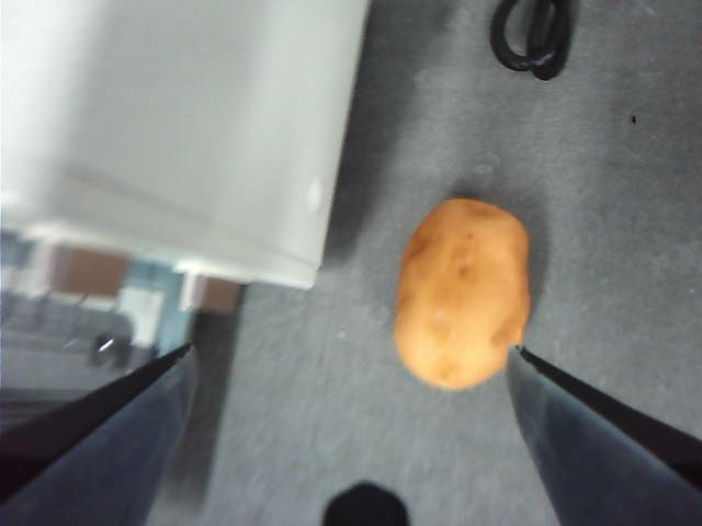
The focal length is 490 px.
Tell me if the potato would slide into a 10cm opening without touching the sides.
Answer: yes
Checking: how far is the potato from my camera right now?
Answer: 22.6cm
The potato, length end to end?
Answer: 9.1cm
